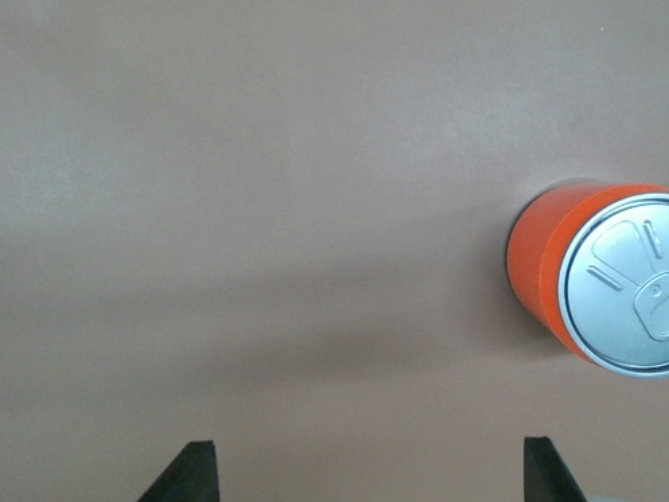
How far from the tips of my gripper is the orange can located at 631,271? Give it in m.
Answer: 0.359 meters
